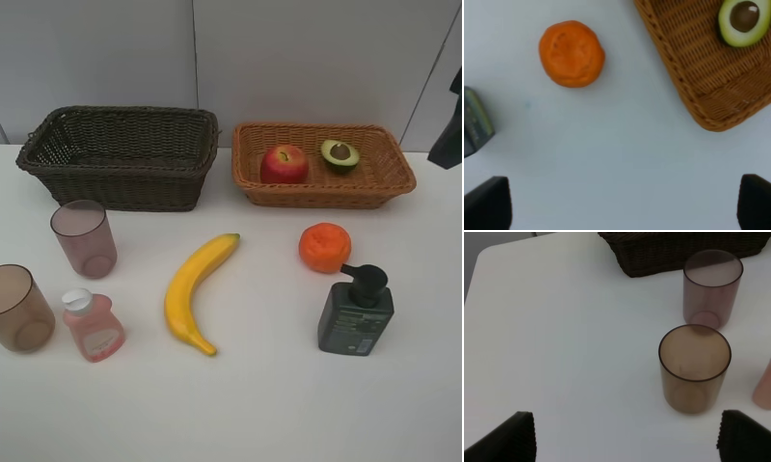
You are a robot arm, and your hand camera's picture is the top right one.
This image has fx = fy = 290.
Q: Hey, is the tangerine at (572, 53) within 0.15 m of your fingertips right now?
A: no
